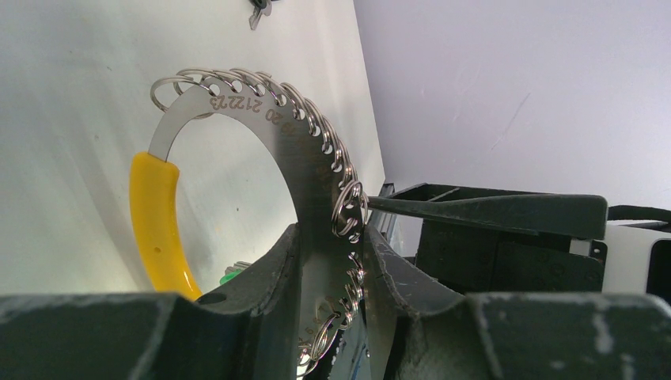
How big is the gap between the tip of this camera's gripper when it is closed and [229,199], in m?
0.10

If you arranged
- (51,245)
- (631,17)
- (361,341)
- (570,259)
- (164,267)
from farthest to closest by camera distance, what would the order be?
(631,17), (361,341), (570,259), (164,267), (51,245)

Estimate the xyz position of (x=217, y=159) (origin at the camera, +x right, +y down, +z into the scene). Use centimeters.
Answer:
(-7.6, -2.1, 21.5)

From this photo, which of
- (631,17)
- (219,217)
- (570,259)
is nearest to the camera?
(570,259)

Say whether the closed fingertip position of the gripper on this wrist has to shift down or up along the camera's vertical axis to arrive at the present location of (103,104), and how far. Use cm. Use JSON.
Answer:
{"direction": "up", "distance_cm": 5.5}

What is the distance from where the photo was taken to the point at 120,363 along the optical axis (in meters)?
0.03

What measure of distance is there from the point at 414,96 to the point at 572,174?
1.207 ft

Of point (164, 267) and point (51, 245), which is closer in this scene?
point (51, 245)

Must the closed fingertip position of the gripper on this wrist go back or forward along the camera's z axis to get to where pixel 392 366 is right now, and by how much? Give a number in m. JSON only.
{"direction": "back", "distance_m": 0.083}

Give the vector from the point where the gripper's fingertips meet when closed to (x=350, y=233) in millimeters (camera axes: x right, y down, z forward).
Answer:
(7, -1, -12)

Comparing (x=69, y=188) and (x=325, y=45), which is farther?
(x=325, y=45)

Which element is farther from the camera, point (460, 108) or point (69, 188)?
point (460, 108)

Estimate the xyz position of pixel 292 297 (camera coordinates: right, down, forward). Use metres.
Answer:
(-0.013, 0.029, 0.094)

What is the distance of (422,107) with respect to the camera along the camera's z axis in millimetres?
739

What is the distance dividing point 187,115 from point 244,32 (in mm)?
161

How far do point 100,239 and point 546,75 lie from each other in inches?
30.07

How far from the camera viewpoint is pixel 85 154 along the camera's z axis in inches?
5.33

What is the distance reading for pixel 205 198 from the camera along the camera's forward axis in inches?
7.87

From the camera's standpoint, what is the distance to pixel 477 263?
0.667 ft

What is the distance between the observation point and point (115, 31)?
0.15 metres

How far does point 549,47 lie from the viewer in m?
0.64

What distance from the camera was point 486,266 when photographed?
20.0 centimetres

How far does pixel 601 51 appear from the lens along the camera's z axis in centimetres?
61.8

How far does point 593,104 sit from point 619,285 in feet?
2.10

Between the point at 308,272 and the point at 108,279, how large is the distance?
0.270 feet

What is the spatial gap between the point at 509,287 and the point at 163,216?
18.2cm

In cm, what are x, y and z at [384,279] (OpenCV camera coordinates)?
(1.2, 2.2, 8.6)
